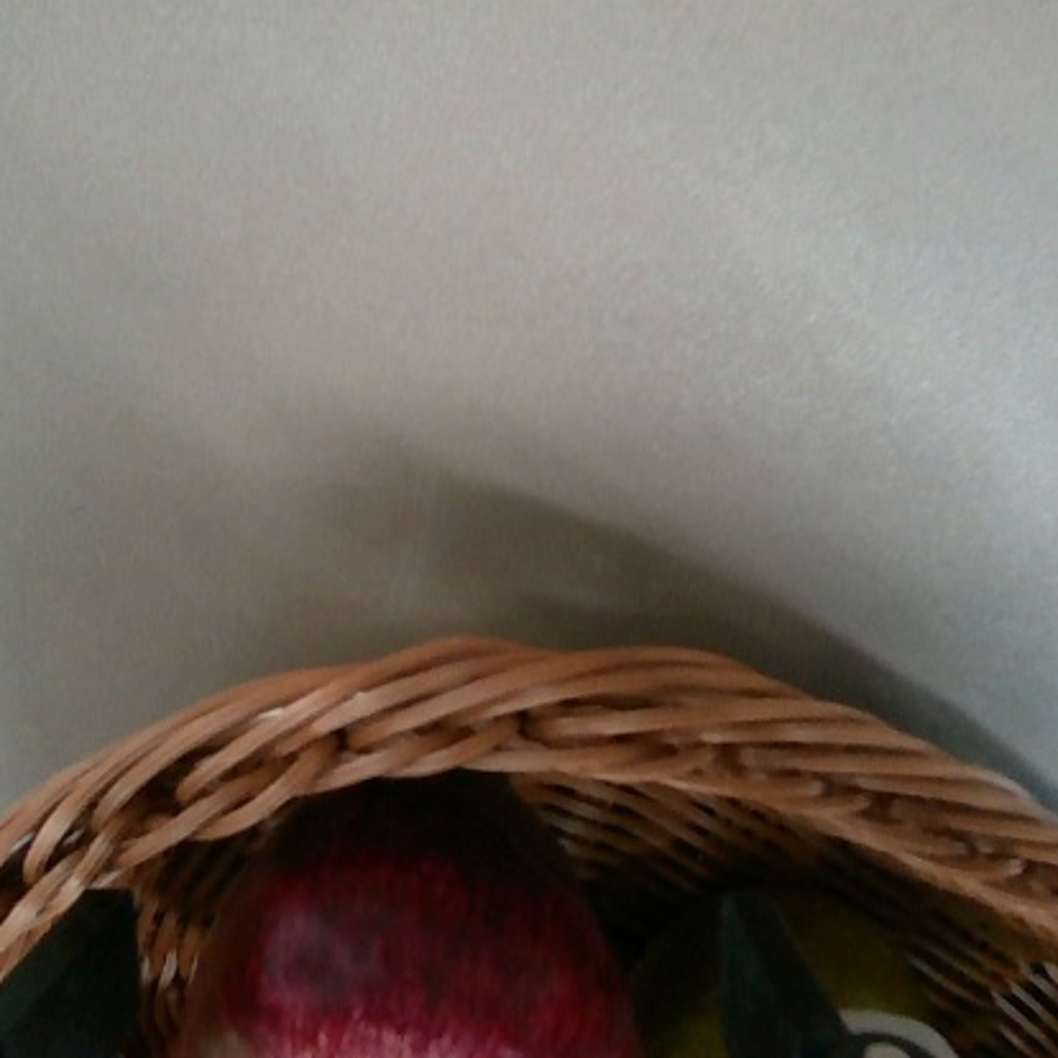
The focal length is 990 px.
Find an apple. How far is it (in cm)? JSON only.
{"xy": [407, 972], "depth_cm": 13.4}
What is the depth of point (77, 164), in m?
0.167
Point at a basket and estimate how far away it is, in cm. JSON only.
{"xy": [683, 770], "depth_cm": 14.0}
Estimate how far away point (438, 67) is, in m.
0.163
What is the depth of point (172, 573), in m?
0.196
